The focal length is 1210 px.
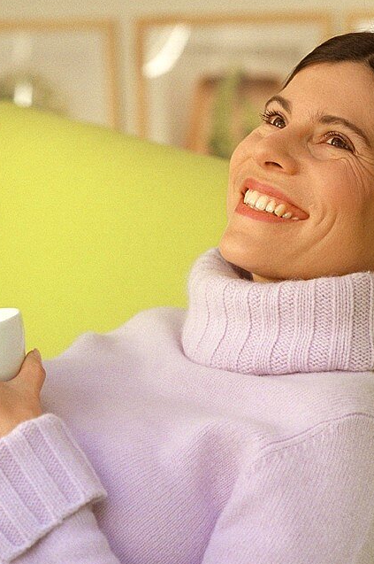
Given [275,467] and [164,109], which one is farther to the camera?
[164,109]

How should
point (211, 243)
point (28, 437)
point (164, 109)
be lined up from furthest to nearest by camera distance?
point (164, 109) > point (211, 243) > point (28, 437)

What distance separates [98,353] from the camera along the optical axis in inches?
56.9

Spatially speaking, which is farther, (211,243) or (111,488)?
(211,243)

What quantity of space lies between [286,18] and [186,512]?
308cm

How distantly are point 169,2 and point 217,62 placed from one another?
0.25 metres

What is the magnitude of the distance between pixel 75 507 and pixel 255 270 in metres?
0.40

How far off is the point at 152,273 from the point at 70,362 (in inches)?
16.9

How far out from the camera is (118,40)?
13.4ft

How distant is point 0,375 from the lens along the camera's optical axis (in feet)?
3.83

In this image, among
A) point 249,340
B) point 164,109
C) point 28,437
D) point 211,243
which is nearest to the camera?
point 28,437

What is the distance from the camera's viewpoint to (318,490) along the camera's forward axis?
109 cm

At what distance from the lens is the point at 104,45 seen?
4.07 meters

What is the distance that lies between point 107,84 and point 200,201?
2.35m

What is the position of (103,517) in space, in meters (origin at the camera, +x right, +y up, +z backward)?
(-0.08, -0.23, -1.17)

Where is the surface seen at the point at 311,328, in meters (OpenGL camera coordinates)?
(0.13, -0.05, -1.26)

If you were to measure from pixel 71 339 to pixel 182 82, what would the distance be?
7.57 feet

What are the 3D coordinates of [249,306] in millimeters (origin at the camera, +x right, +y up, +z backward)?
(68, -27, -1304)

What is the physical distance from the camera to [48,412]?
4.23 ft

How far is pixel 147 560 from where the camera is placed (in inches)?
45.8

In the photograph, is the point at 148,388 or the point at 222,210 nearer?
the point at 148,388

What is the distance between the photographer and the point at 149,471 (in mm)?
1191

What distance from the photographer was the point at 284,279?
1.38m
